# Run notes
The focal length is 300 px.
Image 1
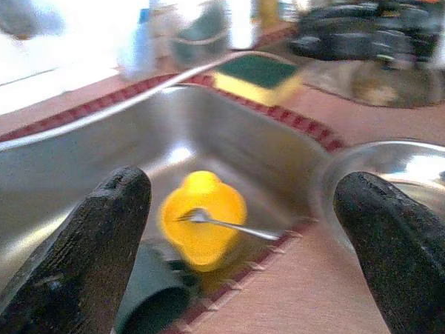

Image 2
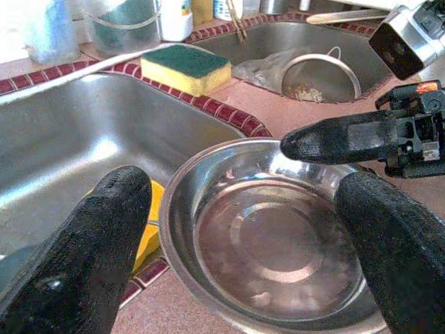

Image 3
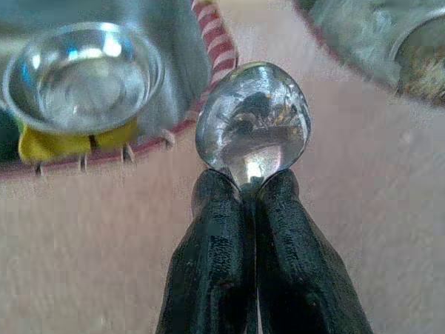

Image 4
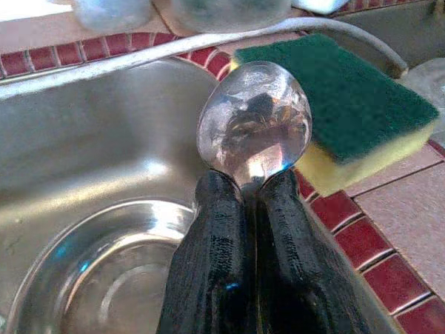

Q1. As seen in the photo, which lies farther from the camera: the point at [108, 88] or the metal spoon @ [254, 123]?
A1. point at [108, 88]

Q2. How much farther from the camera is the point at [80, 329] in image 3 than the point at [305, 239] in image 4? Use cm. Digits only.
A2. 4.2

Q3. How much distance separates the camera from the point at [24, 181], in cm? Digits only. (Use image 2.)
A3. 40.5

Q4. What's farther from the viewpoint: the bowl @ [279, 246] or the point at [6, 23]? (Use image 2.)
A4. point at [6, 23]

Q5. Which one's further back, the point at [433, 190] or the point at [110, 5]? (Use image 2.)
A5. point at [110, 5]

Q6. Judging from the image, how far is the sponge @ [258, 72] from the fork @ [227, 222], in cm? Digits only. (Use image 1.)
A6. 19.6

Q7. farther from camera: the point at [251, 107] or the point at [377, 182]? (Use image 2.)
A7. point at [251, 107]

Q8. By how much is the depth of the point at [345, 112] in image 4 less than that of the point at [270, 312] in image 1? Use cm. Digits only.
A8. 3.8

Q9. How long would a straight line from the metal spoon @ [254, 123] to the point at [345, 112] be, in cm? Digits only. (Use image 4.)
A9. 5.8

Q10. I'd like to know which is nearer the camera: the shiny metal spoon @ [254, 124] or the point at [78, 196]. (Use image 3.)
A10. shiny metal spoon @ [254, 124]

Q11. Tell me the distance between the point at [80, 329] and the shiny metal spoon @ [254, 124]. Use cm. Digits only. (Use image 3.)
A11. 9.4

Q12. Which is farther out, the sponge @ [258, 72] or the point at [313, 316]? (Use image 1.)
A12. sponge @ [258, 72]

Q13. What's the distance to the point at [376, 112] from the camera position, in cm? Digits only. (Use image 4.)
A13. 13.8

